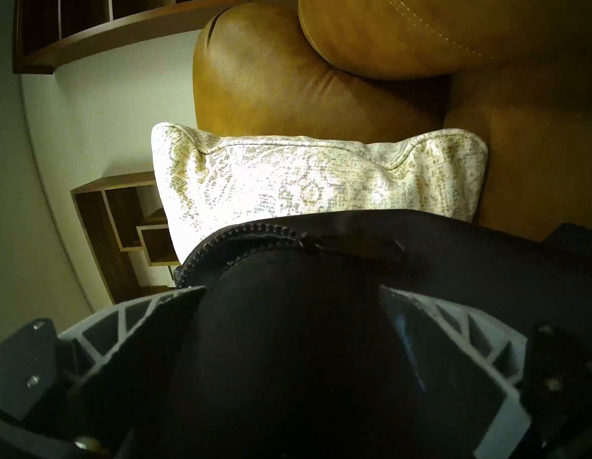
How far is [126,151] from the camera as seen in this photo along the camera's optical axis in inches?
59.74

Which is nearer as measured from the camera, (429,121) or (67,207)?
(429,121)

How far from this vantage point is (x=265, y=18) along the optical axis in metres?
0.45

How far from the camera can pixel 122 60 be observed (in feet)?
4.28

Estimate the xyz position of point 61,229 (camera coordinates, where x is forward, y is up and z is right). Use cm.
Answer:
(171.4, -1.1, -172.8)

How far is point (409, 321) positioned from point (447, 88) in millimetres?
395

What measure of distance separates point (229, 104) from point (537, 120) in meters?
0.47

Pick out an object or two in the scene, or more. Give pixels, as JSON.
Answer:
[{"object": "zipper", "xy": [234, 236]}]

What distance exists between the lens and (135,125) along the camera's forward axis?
57.44 inches

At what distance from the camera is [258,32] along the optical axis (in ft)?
1.44

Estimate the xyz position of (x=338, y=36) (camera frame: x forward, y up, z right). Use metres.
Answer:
(0.288, 0.228, 0.051)

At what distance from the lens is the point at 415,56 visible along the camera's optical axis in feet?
0.69

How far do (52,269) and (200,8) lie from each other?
193.1 cm

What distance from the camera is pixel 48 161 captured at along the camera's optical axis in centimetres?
151.3

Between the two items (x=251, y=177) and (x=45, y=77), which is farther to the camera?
(x=45, y=77)

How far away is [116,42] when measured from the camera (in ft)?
3.85

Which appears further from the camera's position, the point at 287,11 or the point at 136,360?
the point at 287,11

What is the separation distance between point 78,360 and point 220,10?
145.3 cm
